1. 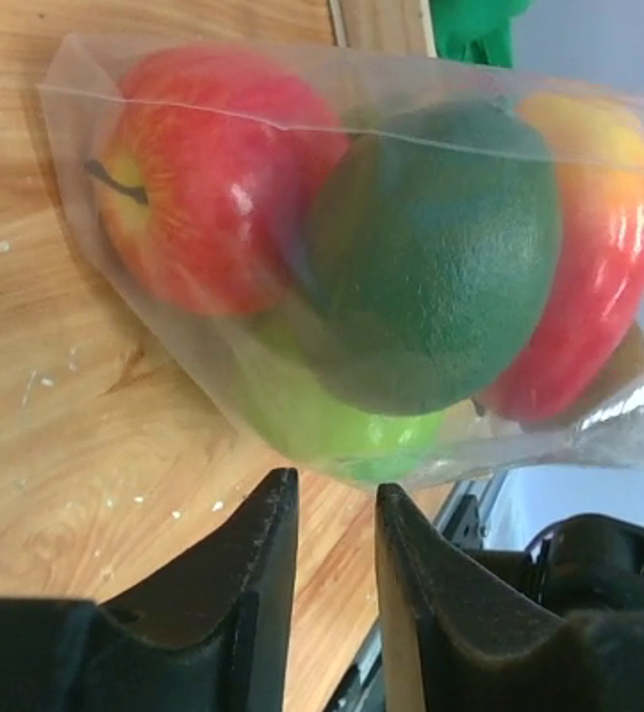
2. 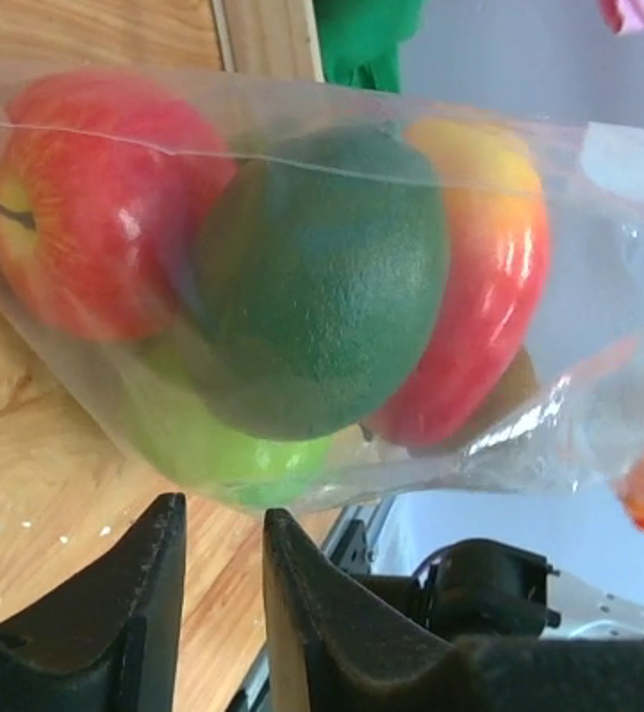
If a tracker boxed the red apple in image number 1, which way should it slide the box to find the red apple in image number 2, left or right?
Left.
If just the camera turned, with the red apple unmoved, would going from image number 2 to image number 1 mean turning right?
No.
